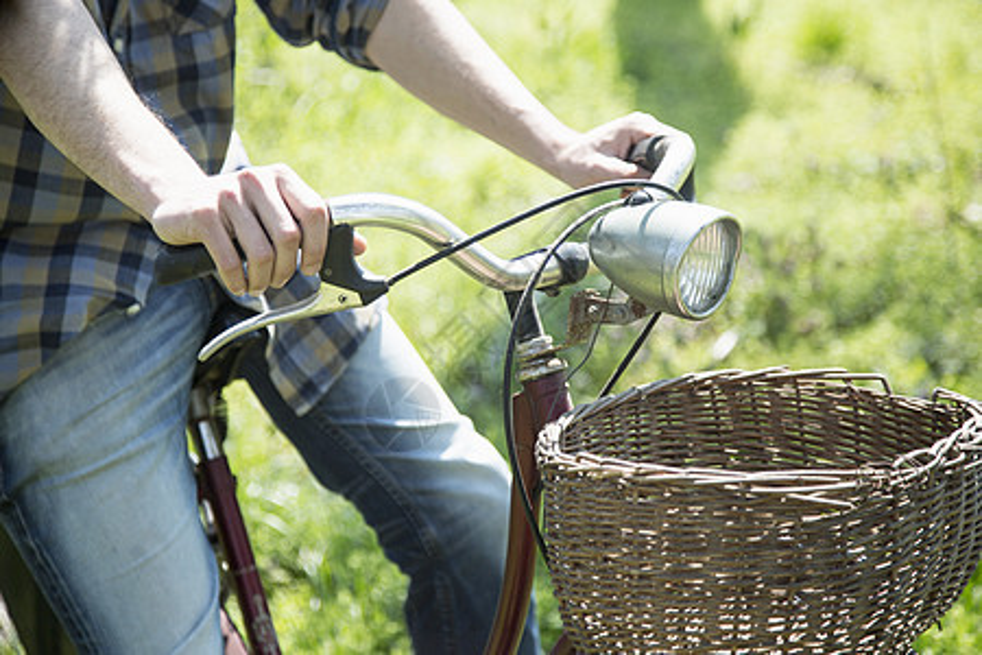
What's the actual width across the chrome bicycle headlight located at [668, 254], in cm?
6.7 centimetres
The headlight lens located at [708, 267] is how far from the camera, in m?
1.132 metres
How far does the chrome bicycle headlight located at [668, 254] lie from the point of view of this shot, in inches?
42.9 inches
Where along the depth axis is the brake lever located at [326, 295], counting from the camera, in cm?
113.1 centimetres
